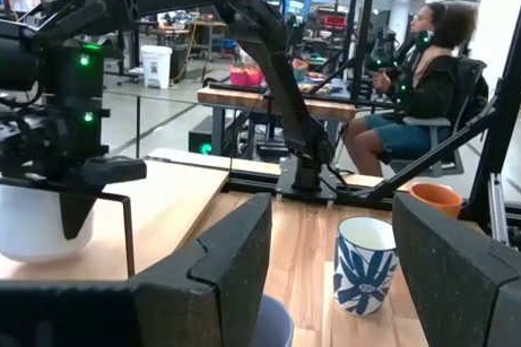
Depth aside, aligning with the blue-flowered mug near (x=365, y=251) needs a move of 0.062 metres to the right and 0.213 metres down.
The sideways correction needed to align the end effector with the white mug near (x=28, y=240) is 0.306 metres to the left.
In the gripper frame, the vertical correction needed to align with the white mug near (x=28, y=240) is 0.171 metres down.
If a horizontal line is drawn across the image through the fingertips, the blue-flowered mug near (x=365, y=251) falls below it.
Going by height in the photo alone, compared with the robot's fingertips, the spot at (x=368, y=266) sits lower.
